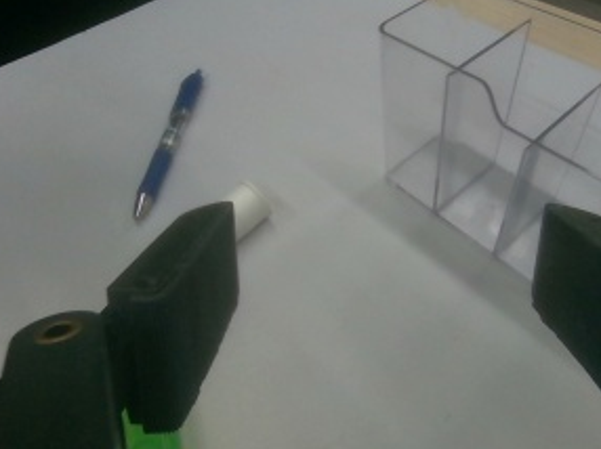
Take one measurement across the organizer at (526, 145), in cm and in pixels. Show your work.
Physical size ≈ 11.5 cm
Edges: (443, 219), (581, 23)
Size in the image = √((581 − 443)² + (219 − 23)²) = 240 px
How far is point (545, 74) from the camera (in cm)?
22.0
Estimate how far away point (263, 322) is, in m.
0.230
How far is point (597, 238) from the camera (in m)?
0.079
